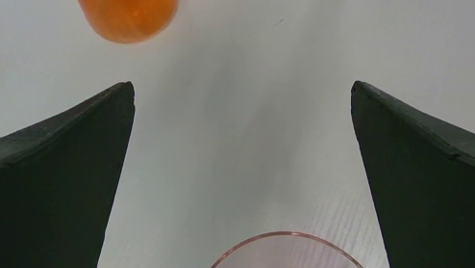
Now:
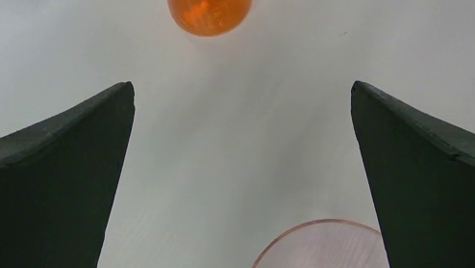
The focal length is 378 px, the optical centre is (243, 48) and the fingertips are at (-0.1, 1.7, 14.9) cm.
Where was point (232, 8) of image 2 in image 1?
[154, 7]
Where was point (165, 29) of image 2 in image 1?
[86, 39]
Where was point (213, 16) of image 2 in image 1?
[134, 17]
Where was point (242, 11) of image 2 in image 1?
[169, 9]
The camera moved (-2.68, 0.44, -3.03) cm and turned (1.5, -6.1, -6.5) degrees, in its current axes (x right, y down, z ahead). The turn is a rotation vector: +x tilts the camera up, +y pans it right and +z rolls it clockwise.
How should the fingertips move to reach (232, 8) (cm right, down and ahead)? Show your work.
In image 1: (154, 7)
Lens distortion: small
Corrected for the turn = (154, 7) rotated by (-1.5, 6.1, 6.5) degrees = (200, 10)
Disparity in x = 200 - 232 = -32 px
Pixels from centre = 200 - 243 = -43 px
Depth = (focal length × move right - pixels from centre × move ahead) / disparity = (378 × (-2.68) - (-43) × (-3.03)) / (-32) = (-1013.04 - 130.29) / (-32) = -1143.33 / (-32) = 35.7 cm
Right of the camera = (x - centre x) × depth / focal length = (232 - 243) × 35.7 / 378 = -1.0 cm
Down from the camera = (y - centre y) × depth / focal length = (8 - 48) × 35.7 / 378 = -3.8 cm
Offset = (right, down, depth) - fingertips = (-1.0, -3.8, 35.7) - (-0.1, 1.7, 14.9) = (-0.9, -5.5, 20.8) cm
Is that point where the fingertips would close? no
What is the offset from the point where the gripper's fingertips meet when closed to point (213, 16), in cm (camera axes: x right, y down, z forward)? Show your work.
In image 1: (134, 17)
Lens distortion: small
Corrected for the turn = (134, 17) rotated by (-1.5, 6.1, 6.5) degrees = (180, 18)
Disparity in x = 180 - 213 = -33 px
Pixels from centre = 180 - 243 = -63 px
Depth = (focal length × move right - pixels from centre × move ahead) / disparity = (378 × (-2.68) - (-63) × (-3.03)) / (-33) = (-1013.04 - 190.89) / (-33) = -1203.93 / (-33) = 36.5 cm
Right of the camera = (x - centre x) × depth / focal length = (213 - 243) × 36.5 / 378 = -2.9 cm
Down from the camera = (y - centre y) × depth / focal length = (16 - 48) × 36.5 / 378 = -3.1 cm
Offset = (right, down, depth) - fingertips = (-2.9, -3.1, 36.5) - (-0.1, 1.7, 14.9) = (-2.8, -4.8, 21.6) cm
Is that point where the fingertips would close? no
